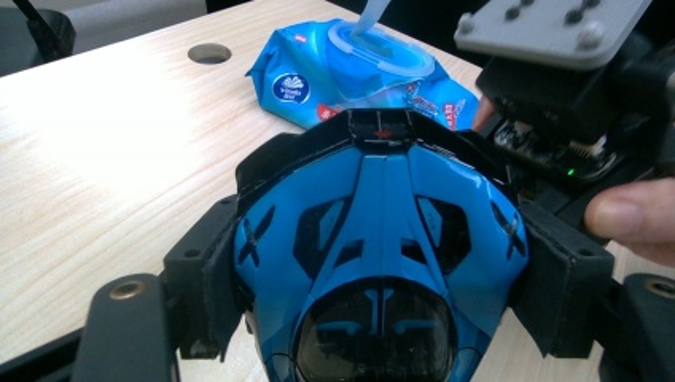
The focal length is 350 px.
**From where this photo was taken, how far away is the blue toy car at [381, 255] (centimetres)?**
Maybe 6.9 cm.

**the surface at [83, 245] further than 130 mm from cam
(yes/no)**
yes

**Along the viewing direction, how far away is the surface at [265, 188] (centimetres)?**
About 7.0 cm from the camera.

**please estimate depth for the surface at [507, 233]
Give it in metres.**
I'd estimate 0.070 m.

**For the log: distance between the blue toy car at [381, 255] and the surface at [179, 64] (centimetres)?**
Estimated: 39.8 cm.

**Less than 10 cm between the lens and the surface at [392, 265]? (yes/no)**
yes

